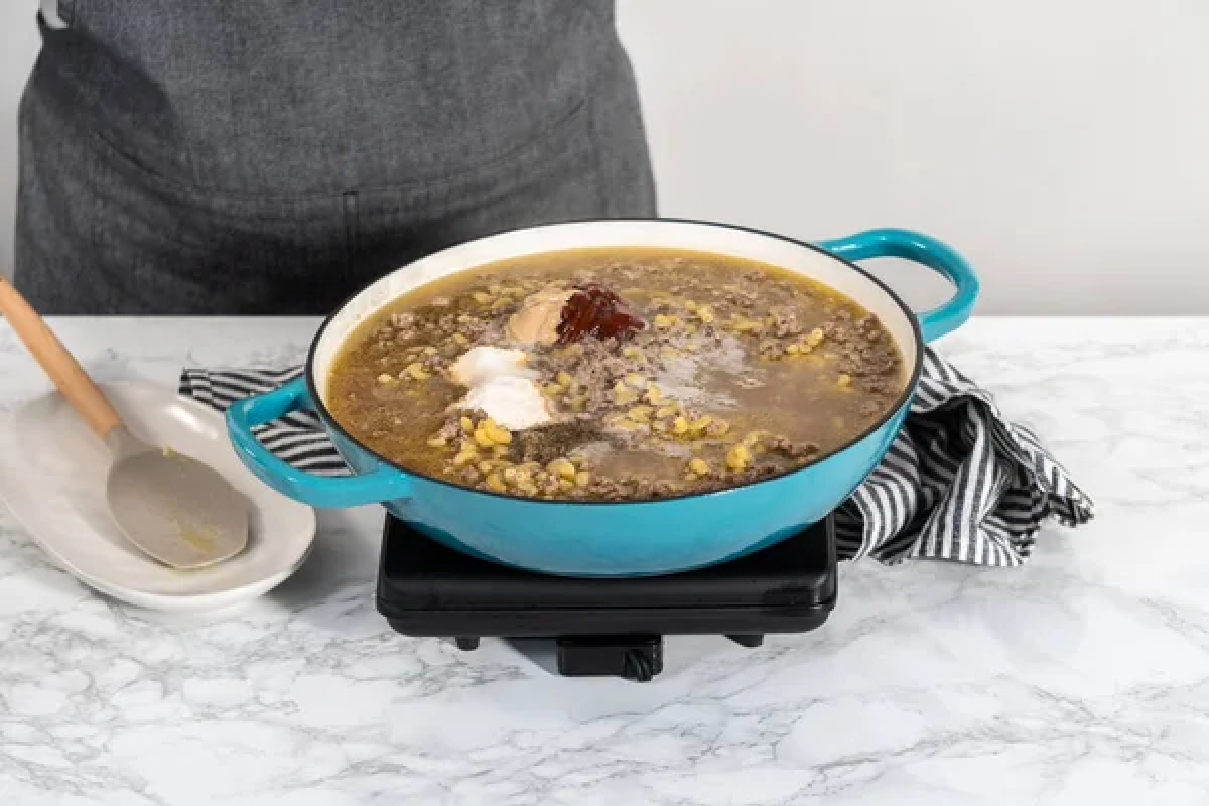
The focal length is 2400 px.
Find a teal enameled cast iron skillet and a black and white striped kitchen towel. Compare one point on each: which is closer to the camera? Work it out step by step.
Teal enameled cast iron skillet: pixel (615, 522), depth: about 110.7 cm
Black and white striped kitchen towel: pixel (889, 510), depth: about 129.6 cm
Depths: 110.7 < 129.6
Closer to the camera: teal enameled cast iron skillet
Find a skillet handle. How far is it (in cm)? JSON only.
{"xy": [295, 476], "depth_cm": 113.7}
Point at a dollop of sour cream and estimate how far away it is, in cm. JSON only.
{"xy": [500, 387], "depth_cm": 121.4}
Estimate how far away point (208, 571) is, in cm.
127.8
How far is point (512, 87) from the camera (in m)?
1.645
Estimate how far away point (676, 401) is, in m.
1.215
